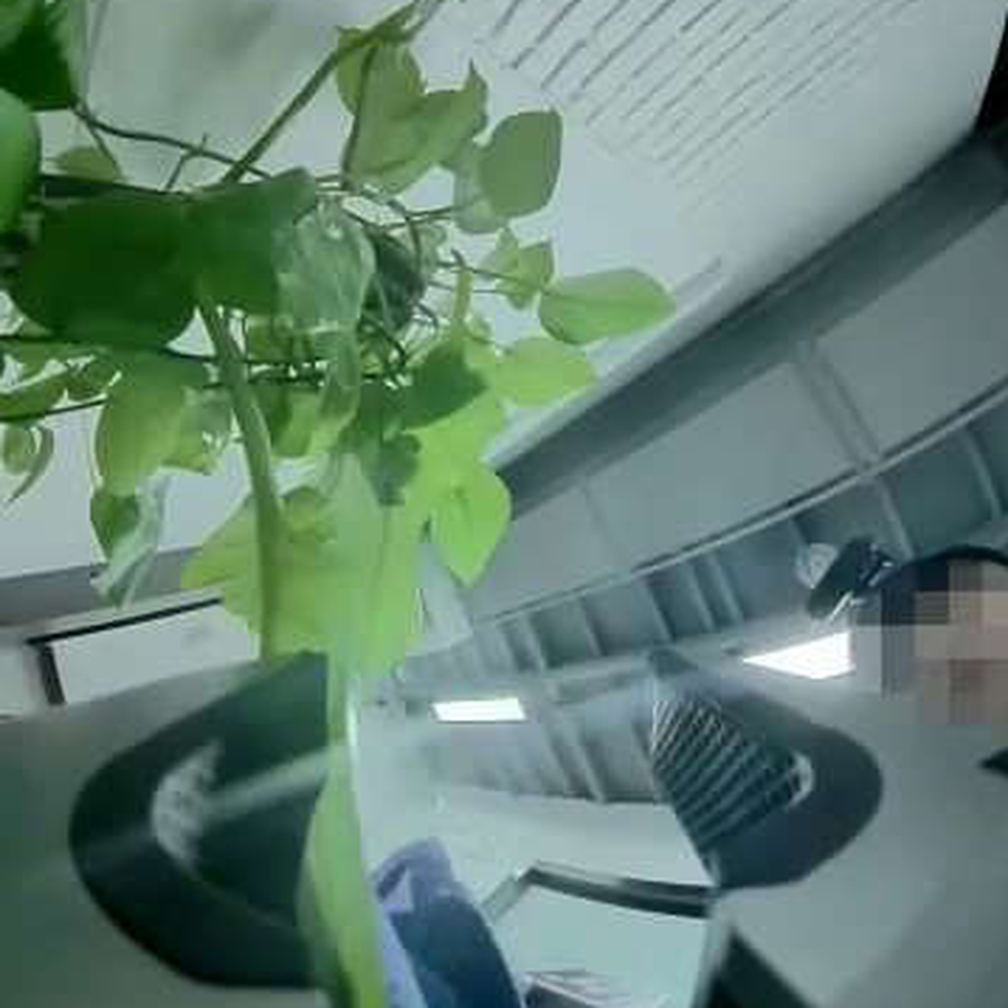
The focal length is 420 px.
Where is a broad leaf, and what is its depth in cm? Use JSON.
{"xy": [474, 511], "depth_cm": 51.6}
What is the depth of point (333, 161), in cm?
55.9
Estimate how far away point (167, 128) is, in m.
0.390
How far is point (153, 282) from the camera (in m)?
0.155
